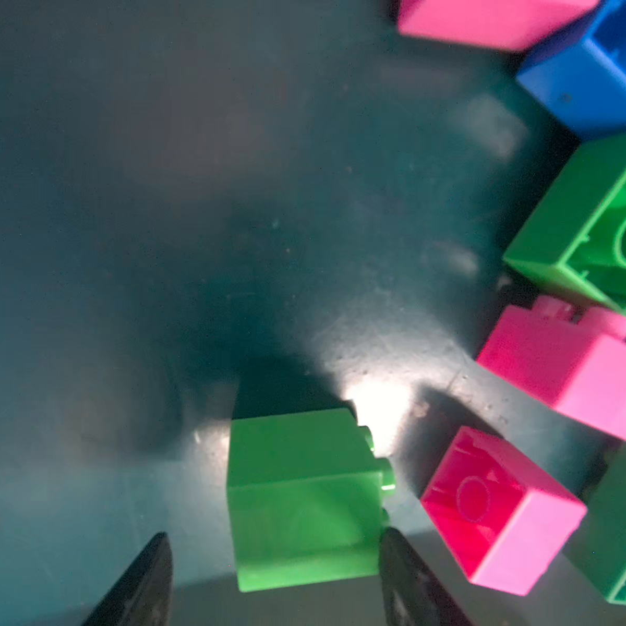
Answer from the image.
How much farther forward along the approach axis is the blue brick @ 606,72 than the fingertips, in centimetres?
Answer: 2.2 centimetres
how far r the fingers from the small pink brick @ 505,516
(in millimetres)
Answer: 63 millimetres
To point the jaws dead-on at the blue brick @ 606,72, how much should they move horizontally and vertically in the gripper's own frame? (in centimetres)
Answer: 6.7 centimetres right; 9.9 centimetres up
